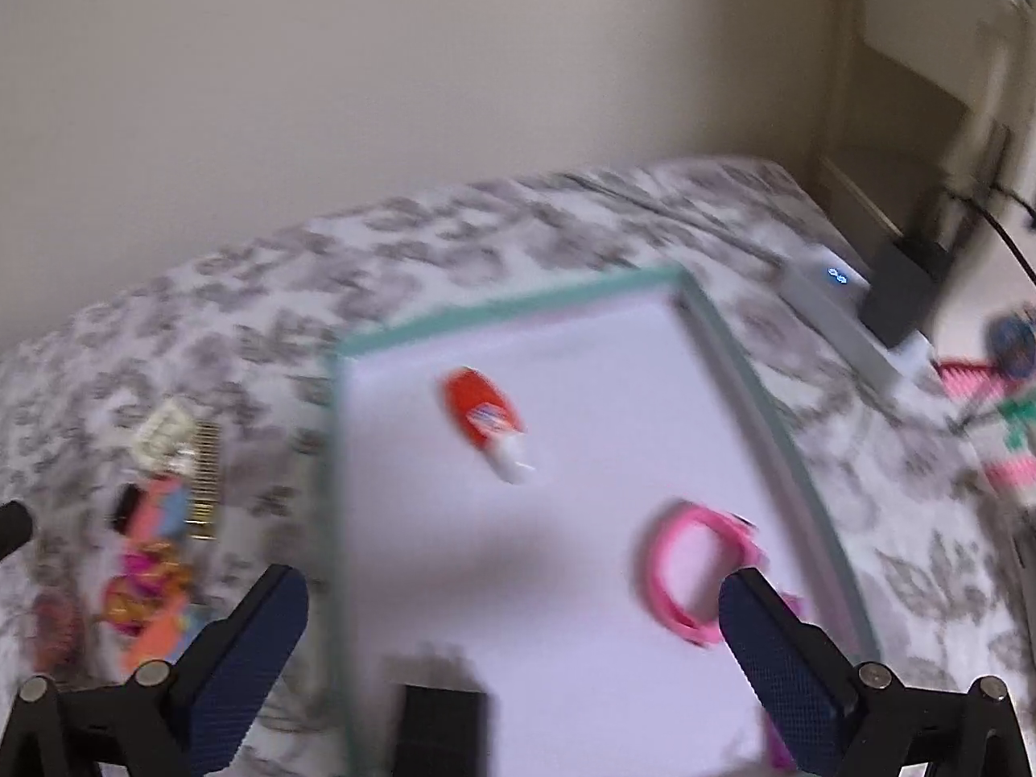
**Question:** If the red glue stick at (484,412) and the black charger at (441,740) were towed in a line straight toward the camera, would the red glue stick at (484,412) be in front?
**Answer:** No

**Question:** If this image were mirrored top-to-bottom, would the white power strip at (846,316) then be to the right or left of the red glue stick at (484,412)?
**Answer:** Right

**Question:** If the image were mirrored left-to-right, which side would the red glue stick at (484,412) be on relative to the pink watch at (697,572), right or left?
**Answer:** Right

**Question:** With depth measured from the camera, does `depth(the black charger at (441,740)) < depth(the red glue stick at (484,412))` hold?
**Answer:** Yes

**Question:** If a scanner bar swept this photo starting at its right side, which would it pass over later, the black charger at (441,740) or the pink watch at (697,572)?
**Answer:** The black charger

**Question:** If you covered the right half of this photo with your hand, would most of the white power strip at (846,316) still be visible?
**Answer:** No

